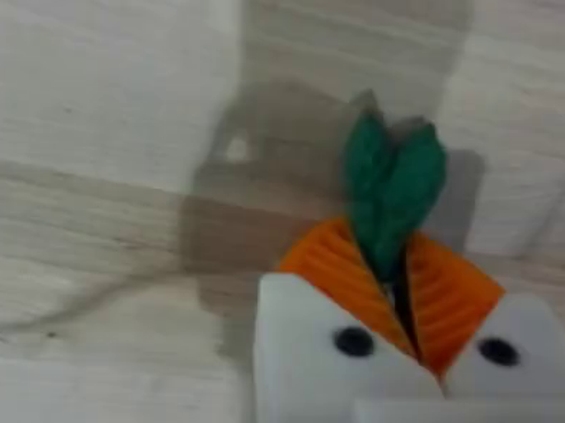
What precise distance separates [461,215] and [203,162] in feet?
0.33

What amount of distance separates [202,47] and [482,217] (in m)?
0.12

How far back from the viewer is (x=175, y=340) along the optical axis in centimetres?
21.5

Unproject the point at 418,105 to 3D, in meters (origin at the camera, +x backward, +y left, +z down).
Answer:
(-0.179, -0.045, -0.036)

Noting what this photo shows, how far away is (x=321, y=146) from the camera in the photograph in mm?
180

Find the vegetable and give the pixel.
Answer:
(392,185)

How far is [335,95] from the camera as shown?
0.564 feet

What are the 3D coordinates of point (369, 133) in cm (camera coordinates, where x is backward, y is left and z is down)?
(-19.0, -3.1, -2.8)

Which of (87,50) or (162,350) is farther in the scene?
(162,350)

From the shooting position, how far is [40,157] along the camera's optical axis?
165mm

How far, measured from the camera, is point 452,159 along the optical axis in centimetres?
19.2

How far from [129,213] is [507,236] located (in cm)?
14.7

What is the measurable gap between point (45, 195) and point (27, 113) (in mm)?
29

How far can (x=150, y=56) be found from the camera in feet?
0.51

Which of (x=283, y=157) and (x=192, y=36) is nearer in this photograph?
(x=192, y=36)

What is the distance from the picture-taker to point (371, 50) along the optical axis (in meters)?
0.17

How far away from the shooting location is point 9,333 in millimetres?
199

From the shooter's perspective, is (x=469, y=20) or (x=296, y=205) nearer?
(x=469, y=20)
